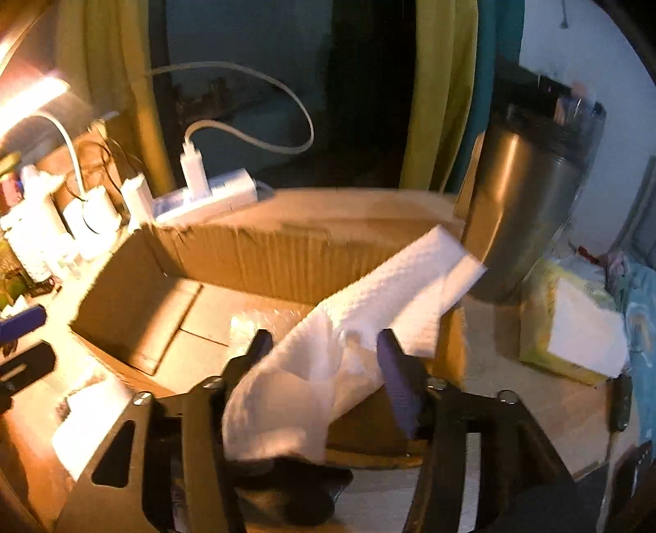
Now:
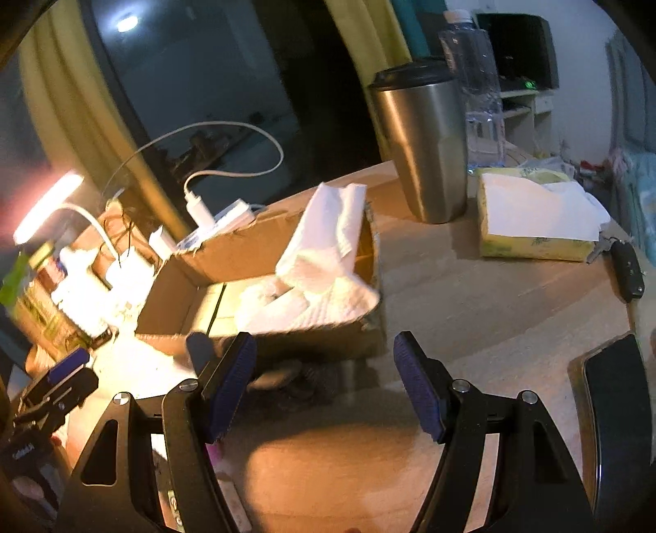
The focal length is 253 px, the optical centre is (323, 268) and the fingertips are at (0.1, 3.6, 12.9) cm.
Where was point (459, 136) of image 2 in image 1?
[552, 226]
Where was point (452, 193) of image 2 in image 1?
[513, 279]
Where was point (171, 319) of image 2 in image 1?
[123, 310]
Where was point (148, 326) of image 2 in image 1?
[91, 315]
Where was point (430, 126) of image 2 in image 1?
[537, 203]
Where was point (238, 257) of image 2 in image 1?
[235, 261]
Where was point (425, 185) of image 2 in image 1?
[490, 257]
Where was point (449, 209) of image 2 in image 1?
[500, 291]
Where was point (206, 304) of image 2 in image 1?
[172, 305]
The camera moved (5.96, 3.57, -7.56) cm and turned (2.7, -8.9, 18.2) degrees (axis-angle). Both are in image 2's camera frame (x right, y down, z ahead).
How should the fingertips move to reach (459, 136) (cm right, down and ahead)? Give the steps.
Match in image 1: (552, 226)
Lens distortion: too large to triangulate
Estimated depth ~ 18.4 cm
Right of the camera ~ 12.5 cm
Down from the camera ~ -12.1 cm
From the fingertips = (right, down, depth) - fingertips = (12.5, -12.1, 18.4) - (0.1, 3.6, 12.9) = (12.4, -15.7, 5.5) cm
Would closing now pinch that exact spot? no
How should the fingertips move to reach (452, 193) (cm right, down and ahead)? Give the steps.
Match in image 1: (513, 279)
Lens distortion: too large to triangulate
Estimated depth ~ 22.8 cm
Right of the camera ~ 13.2 cm
Down from the camera ~ -7.7 cm
From the fingertips = (right, down, depth) - fingertips = (13.2, -7.7, 22.8) - (0.1, 3.6, 12.9) = (13.1, -11.3, 9.9) cm
Would closing now pinch that exact spot? no
